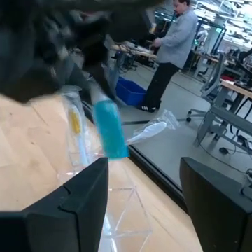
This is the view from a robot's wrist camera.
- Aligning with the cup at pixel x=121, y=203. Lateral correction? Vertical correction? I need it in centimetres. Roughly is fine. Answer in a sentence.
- Centering the claw on the cup at pixel x=121, y=203 means moving it 1 cm to the left and 18 cm down.
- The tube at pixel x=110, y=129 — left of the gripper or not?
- yes
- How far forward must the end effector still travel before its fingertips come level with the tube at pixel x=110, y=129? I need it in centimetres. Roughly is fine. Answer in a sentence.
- The tube at pixel x=110, y=129 lies ahead of the gripper tips, along the gripper axis, by 15 cm.
